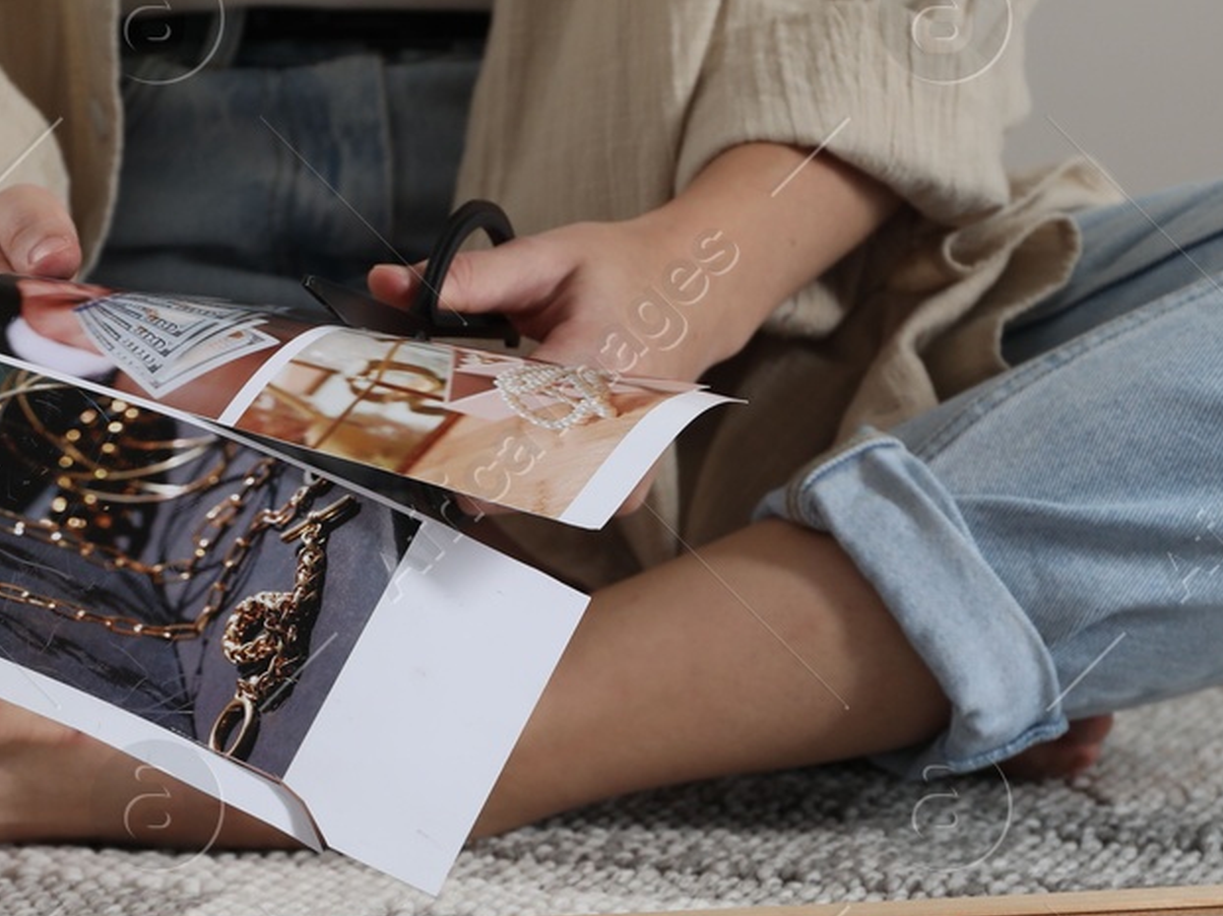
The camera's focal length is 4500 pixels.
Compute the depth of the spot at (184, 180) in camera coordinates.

Roughly 140.7 cm

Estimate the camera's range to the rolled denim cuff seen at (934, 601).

Roughly 128.9 cm

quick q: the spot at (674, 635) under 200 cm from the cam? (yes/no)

Yes

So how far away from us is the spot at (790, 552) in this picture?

Roughly 130.6 cm

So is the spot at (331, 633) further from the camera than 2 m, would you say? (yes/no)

No

